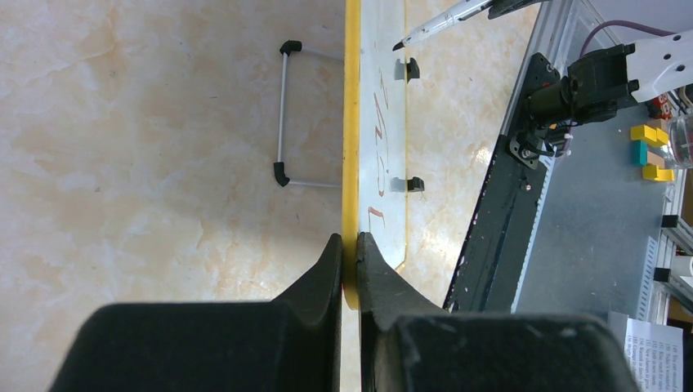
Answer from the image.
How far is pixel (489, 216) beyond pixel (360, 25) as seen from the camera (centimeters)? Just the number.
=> 36.4
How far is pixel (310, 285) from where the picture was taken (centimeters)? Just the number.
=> 9.1
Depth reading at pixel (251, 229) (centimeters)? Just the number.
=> 35.0
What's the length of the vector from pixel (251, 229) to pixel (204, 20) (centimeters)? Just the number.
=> 21.0
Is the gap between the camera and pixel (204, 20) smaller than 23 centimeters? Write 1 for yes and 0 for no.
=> 0
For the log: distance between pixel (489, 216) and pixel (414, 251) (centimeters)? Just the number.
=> 14.5
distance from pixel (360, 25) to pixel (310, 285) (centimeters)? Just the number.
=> 11.3
